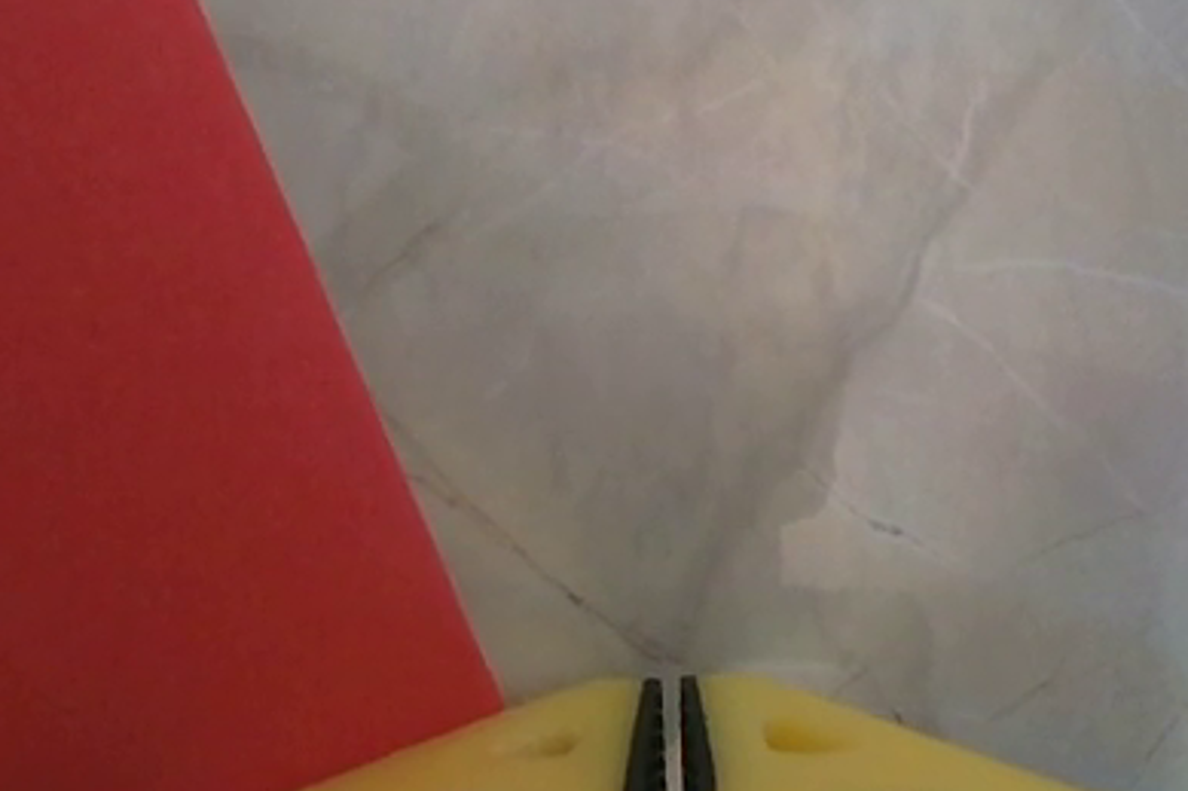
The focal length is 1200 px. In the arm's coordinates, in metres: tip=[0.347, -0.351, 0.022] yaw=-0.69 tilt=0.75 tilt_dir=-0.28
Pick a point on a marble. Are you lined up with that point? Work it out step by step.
Marble: at (942, 74)
Where the gripper would land if lowered straight down: (650, 721)
Gap right in the picture: about 0.031 m
Gap up in the picture: about 0.050 m
Picture right, in the arm's axes = (cos(yaw), sin(yaw)) = (cos(-0.69), sin(-0.69)) = (0.771, -0.637)
Picture up, in the arm's axes = (-sin(yaw), cos(yaw)) = (0.637, 0.771)
Move = gap right * picture right + gap up * picture up = 0.031 * (0.771, -0.637) + 0.050 * (0.637, 0.771) = (0.056, 0.019) m
Target = tip + move = (0.347, -0.351) + (0.056, 0.019) = (0.403, -0.332) m
Distance to move = sqrt(0.056^2 + 0.019^2) = 0.059 m
Lined up (within 0.02 m)? 0.059 >= 0.02, so no
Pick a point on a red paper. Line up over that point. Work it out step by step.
Red paper: at (74, 578)
Where the gripper would land if lowered straight down: (650, 721)
Gap right in the picture: about -0.040 m
Gap up in the picture: about 0.024 m
Picture right, in the arm's axes = (cos(yaw), sin(yaw)) = (cos(-0.69), sin(-0.69)) = (0.771, -0.637)
Picture up, in the arm's axes = (-sin(yaw), cos(yaw)) = (0.637, 0.771)
Move = gap right * picture right + gap up * picture up = -0.040 * (0.771, -0.637) + 0.024 * (0.637, 0.771) = (-0.016, 0.044) m
Target = tip + move = (0.347, -0.351) + (-0.016, 0.044) = (0.331, -0.307) m
Distance to move = sqrt((-0.016)^2 + 0.044^2) = 0.047 m
Lined up before moving (within 0.02 m)? 0.047 >= 0.02, so no
